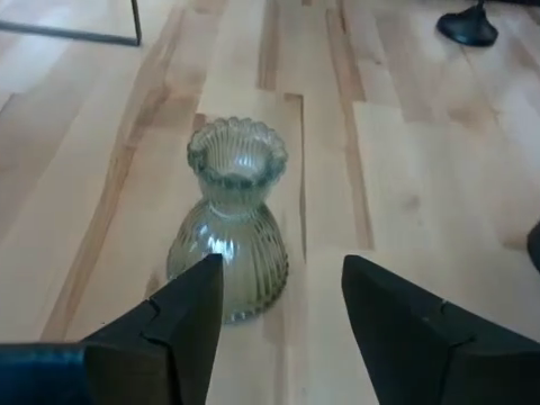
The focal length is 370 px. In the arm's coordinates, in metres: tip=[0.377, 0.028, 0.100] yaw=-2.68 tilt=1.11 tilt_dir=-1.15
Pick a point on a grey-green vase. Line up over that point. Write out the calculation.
Grey-green vase: pixel (234, 237)
Going straight down, the gripper lands at: (255, 381)
Offset right in the image: about -0.015 m
Offset up in the image: about 0.046 m
Image right, in the arm's axes = (cos(yaw), sin(yaw)) = (cos(-2.68), sin(-2.68)) = (-0.895, -0.445)
Image up, in the arm's axes = (-sin(yaw), cos(yaw)) = (0.445, -0.895)
Move = offset right * image right + offset up * image up = -0.015 * (-0.895, -0.445) + 0.046 * (0.445, -0.895) = (0.034, -0.034) m
New position = tip + move = (0.377, 0.028) + (0.034, -0.034) = (0.411, -0.006) m
Distance to move = sqrt(0.034^2 + (-0.034)^2) = 0.048 m
Lined up already (within 0.02 m)? 0.048 >= 0.02, so no
